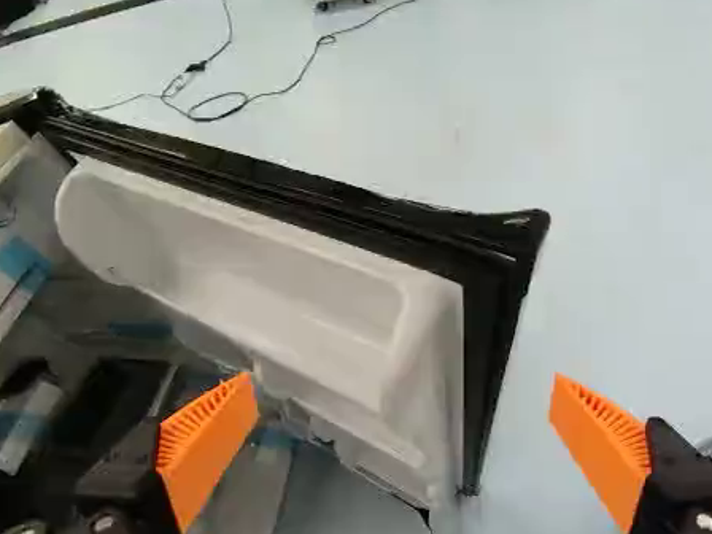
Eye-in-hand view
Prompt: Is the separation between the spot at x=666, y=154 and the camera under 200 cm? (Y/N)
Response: Y

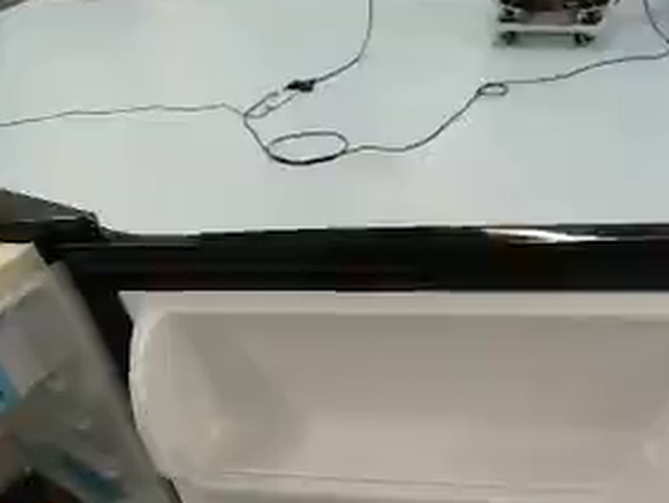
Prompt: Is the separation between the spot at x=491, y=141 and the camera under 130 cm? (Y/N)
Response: N

